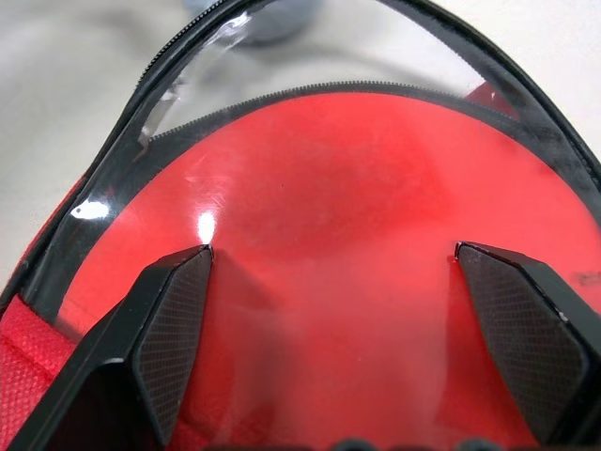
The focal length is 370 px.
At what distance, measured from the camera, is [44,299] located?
88mm

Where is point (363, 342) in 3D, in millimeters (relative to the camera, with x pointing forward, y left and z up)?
(95, -17, -30)

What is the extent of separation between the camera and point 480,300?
0.09m

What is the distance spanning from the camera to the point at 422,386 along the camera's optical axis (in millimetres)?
90

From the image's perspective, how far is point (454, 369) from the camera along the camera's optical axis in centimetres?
9.1

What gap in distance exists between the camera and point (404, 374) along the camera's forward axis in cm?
9.2

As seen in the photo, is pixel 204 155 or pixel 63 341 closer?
pixel 63 341

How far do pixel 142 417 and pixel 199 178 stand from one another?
0.218 ft

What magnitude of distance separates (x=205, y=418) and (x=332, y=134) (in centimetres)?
8.6

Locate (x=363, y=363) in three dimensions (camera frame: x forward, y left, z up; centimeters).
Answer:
(9.3, -1.7, -3.5)

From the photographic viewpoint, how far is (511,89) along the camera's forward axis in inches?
5.18

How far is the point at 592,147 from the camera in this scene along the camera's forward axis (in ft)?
0.41

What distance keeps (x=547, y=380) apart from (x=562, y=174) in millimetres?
79

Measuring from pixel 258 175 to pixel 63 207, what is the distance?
0.186 ft

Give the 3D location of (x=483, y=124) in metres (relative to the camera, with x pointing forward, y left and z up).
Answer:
(0.120, -0.061, 0.033)

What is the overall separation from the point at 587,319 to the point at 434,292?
4.3 centimetres

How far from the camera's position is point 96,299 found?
0.09m

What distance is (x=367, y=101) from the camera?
0.12m

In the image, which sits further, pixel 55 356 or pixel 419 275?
pixel 419 275

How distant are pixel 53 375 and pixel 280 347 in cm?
5.0

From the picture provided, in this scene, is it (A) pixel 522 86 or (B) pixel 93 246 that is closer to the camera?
(B) pixel 93 246
